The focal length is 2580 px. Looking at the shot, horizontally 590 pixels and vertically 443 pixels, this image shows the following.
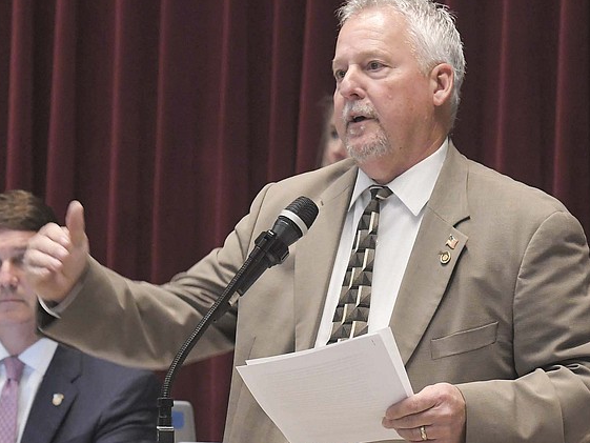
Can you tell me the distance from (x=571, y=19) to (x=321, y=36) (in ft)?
2.94

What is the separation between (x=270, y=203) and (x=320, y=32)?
3576 mm

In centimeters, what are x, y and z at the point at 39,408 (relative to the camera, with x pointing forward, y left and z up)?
(717, 71, -52)

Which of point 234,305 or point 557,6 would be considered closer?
point 234,305

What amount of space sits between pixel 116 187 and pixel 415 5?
397 centimetres

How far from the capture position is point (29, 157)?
900cm

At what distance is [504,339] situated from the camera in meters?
4.51

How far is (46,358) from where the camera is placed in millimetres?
7452

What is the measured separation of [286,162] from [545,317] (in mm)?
4332

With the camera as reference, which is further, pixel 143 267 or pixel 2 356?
pixel 143 267

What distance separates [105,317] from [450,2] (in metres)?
4.06

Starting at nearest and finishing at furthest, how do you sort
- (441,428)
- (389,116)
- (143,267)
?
(441,428)
(389,116)
(143,267)

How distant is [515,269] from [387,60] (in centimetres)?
56

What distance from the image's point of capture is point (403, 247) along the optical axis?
15.7ft

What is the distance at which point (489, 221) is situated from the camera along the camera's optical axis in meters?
4.67

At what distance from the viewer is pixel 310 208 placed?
4.16 m

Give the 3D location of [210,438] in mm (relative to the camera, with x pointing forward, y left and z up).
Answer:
(8777, 286, -736)

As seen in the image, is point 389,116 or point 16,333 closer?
point 389,116

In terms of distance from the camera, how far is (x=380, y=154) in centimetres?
482

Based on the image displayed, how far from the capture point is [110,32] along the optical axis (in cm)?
903

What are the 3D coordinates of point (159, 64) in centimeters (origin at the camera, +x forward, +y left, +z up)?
(890, 47, 54)

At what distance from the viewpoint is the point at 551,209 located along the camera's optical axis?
182 inches

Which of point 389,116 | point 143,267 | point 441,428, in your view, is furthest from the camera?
point 143,267
